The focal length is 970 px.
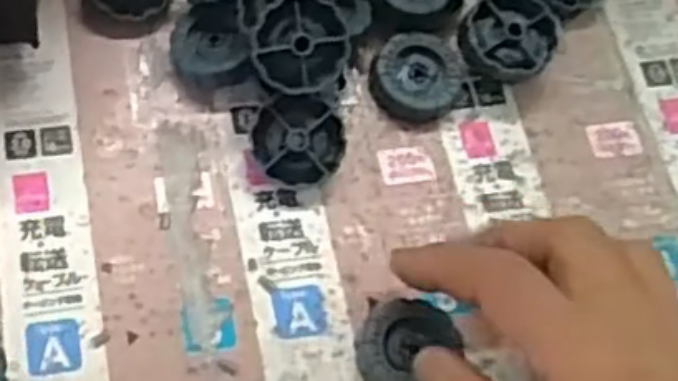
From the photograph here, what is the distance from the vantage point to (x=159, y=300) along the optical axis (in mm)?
376

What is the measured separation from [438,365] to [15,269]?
0.161 m

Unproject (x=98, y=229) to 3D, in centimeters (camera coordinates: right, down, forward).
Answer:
(-9.5, 1.6, 37.9)

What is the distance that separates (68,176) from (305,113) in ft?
0.328

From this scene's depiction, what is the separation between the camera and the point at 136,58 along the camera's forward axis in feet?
1.350

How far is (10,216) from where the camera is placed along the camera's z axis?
37.4 centimetres

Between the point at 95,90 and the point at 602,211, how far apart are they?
220 millimetres

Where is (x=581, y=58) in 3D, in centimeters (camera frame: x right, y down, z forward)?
(10.7, -6.0, 45.6)

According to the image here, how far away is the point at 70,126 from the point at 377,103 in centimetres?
13.2

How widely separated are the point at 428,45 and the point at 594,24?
0.281 ft

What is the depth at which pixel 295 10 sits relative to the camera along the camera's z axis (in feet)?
1.244

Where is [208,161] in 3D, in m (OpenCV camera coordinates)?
(-0.055, -0.012, 0.402)

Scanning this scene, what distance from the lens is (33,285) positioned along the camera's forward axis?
1.204ft

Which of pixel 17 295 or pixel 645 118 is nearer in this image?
pixel 17 295

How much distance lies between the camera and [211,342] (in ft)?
1.230

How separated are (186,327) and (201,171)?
0.065 m

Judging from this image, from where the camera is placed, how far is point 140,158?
0.395 m

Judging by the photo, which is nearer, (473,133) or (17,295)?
(17,295)

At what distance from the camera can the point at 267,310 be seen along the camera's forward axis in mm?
385

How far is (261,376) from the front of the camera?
37.5 cm
